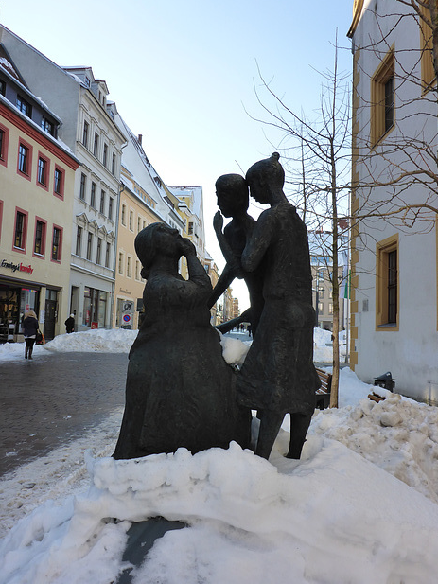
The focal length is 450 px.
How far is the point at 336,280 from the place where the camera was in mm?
7251

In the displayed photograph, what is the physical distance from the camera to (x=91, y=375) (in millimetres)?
11053

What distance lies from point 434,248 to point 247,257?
250 inches

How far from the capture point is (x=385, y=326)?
9360 mm

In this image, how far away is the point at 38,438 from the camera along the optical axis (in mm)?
5100

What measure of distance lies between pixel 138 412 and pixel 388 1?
1068cm

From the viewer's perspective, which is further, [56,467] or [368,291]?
[368,291]

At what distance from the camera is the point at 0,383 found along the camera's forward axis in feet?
29.6

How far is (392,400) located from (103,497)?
366cm

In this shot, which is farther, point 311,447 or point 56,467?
point 56,467

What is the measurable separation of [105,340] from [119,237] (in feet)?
47.5

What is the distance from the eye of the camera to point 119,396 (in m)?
8.23

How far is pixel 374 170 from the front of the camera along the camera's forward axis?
9694 mm

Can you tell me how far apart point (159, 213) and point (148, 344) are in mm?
41529

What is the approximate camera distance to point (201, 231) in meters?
69.1

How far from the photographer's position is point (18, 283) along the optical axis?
19.8m

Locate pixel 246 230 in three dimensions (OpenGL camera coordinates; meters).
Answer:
(0.16, 0.36, -2.60)

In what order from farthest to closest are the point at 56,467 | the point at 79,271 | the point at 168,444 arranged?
the point at 79,271 > the point at 56,467 > the point at 168,444

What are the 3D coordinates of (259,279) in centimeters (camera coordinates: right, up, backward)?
(24, 7, -259)

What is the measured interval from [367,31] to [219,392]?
37.2ft

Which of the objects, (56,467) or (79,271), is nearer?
(56,467)

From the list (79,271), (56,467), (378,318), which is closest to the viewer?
(56,467)

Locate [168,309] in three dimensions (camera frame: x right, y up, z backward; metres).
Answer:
(-0.27, -0.10, -2.44)
